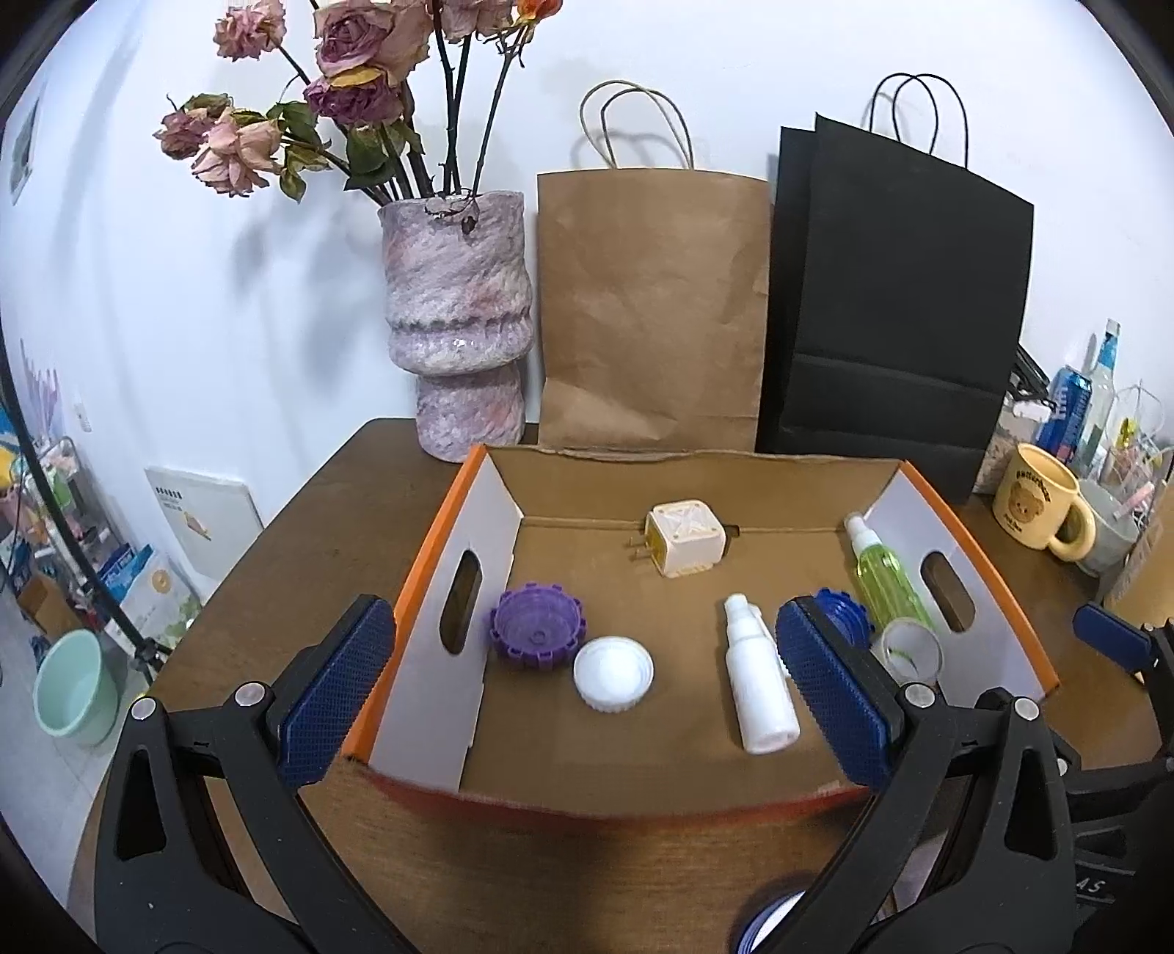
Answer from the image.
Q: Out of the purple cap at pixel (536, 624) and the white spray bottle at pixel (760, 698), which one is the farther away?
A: The purple cap.
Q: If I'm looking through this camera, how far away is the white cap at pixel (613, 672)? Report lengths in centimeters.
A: 21.2 centimeters.
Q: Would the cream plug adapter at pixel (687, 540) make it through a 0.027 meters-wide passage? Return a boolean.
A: False
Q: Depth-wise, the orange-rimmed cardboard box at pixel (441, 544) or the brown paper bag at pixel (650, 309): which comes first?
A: The orange-rimmed cardboard box.
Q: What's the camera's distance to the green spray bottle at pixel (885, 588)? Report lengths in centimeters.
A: 24.2 centimeters.
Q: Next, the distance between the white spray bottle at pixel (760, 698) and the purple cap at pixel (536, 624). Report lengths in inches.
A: 4.9 inches.
